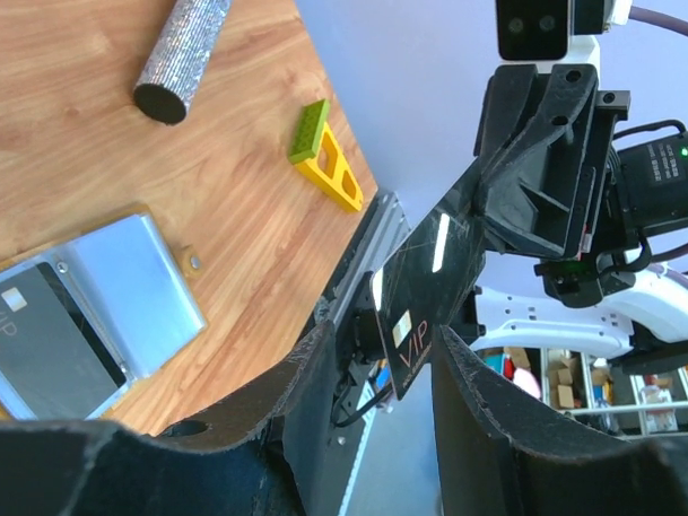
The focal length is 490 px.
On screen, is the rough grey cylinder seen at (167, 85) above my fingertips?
Yes
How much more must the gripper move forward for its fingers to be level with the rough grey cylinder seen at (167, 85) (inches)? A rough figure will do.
10 in
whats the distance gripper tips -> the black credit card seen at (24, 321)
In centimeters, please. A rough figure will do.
22 cm
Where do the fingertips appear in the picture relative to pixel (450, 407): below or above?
Above
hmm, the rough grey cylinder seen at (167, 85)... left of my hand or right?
Left
